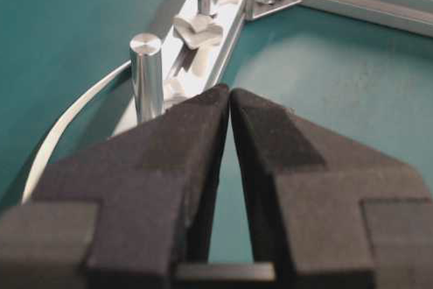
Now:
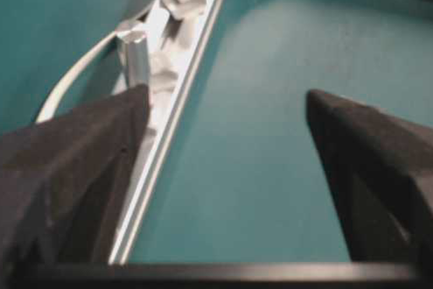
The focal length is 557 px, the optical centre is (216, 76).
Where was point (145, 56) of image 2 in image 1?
[159, 73]
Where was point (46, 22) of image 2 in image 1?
[56, 52]
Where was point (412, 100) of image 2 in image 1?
out of view
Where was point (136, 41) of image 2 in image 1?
[151, 54]
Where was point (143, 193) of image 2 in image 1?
hidden
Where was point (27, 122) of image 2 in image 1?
[30, 150]
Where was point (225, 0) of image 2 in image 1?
[240, 36]
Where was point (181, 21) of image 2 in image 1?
[195, 50]
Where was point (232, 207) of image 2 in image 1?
[244, 246]
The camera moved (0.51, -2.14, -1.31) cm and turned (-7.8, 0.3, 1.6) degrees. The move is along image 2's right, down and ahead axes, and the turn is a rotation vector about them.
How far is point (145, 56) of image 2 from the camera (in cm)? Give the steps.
Match in image 1: (159, 73)
Lens distortion: small
Without the rotation = (159, 73) rotated by (7.8, -0.3, -1.6) degrees = (154, -2)
Shift in y = -2 - 56 = -58 px
Pixels from centre = -2 - 76 = -78 px
Depth = (focal length × move down - pixels from centre × move ahead) / shift = (557 × (-2.14) - (-78) × (-1.31)) / (-58) = (-1191.98 - 102.18) / (-58) = -1294.16 / (-58) = 22.3 cm
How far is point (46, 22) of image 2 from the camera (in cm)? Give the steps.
Match in image 1: (56, 52)
Lens distortion: small
Without the rotation = (56, 52) rotated by (7.8, -0.3, -1.6) degrees = (49, -20)
Shift in y = -20 - 22 = -42 px
Pixels from centre = -20 - 76 = -96 px
Depth = (focal length × move down - pixels from centre × move ahead) / shift = (557 × (-2.14) - (-96) × (-1.31)) / (-42) = (-1191.98 - 125.76) / (-42) = -1317.74 / (-42) = 31.4 cm
